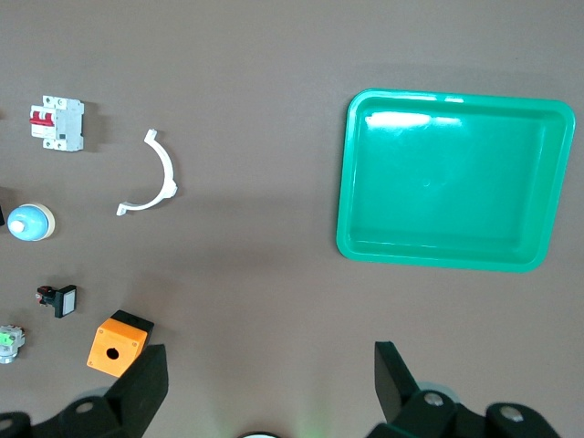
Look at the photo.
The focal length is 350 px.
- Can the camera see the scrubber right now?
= No
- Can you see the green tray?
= Yes
